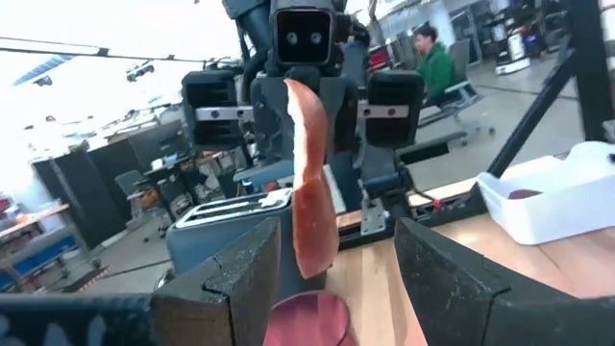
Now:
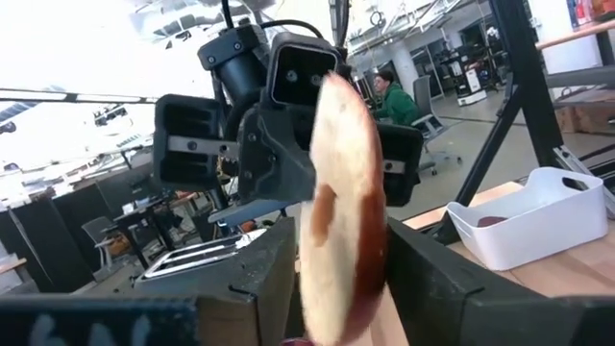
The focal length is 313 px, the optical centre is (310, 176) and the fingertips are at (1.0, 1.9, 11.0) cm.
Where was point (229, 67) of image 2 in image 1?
[252, 17]
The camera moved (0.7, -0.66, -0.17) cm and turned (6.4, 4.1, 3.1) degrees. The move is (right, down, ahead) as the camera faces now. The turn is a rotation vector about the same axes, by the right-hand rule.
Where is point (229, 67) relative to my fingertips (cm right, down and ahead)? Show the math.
In image 1: (252, 17)
Lens distortion: small
With the camera's turn undone = (252, 17) rotated by (-6.4, -4.1, -3.1) degrees = (224, 60)
Disparity in y = 60 - 67 = -7 px, too small to triangulate
Depth ~ 27.2 cm
Right of the camera = (x - centre x) * depth / focal length = (229 - 310) * 27.2 / 313 = -7.0 cm
Down from the camera = (y - centre y) * depth / focal length = (67 - 176) * 27.2 / 313 = -9.5 cm
Offset = (right, down, depth) - fingertips = (-7.0, -9.5, 27.2) - (1.0, 1.9, 11.0) = (-8.0, -11.4, 16.2) cm
Is that point where the fingertips would close? no
